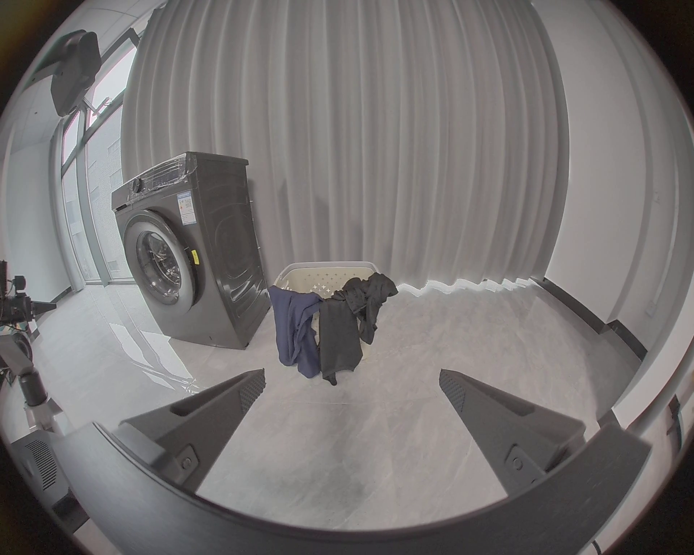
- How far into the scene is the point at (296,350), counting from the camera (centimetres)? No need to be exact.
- It's roughly 61 centimetres from the lens.
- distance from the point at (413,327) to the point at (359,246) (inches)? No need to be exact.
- I'd say 22 inches.
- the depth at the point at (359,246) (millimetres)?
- Roughly 1115 millimetres from the viewpoint.
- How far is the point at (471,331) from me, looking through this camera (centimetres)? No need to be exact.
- Looks like 87 centimetres.
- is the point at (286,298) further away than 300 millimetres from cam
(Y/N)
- Y
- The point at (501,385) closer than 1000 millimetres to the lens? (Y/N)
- Y
